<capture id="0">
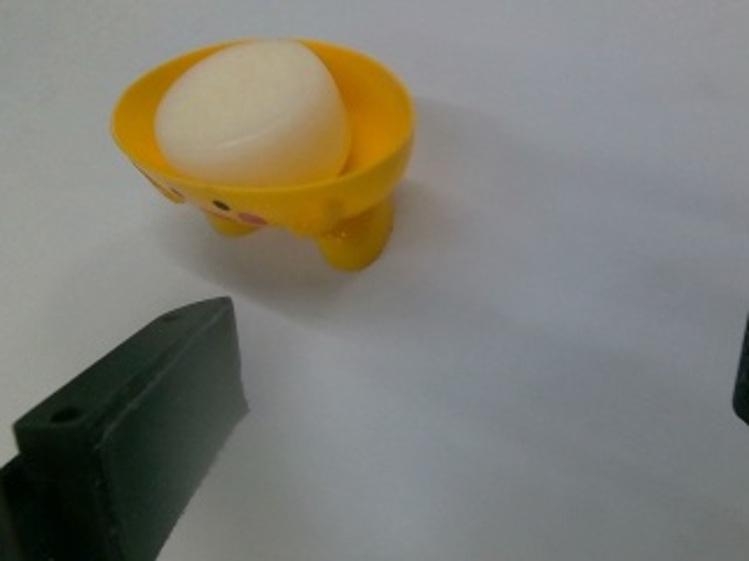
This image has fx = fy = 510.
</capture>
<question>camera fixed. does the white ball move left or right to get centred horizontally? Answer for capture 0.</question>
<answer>right</answer>
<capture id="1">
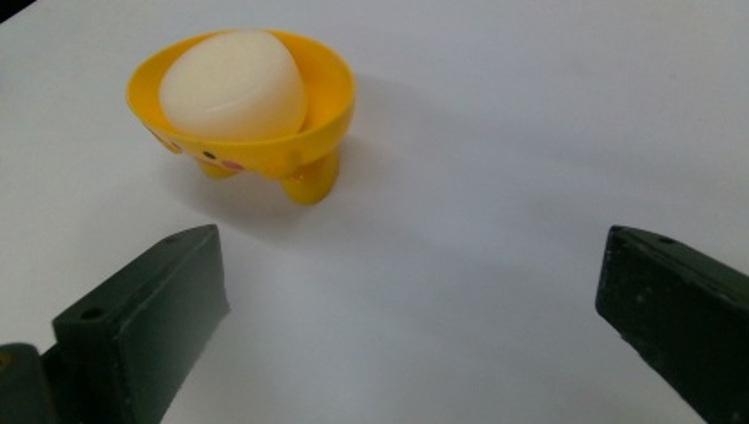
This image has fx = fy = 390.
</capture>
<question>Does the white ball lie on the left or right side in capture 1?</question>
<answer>left</answer>
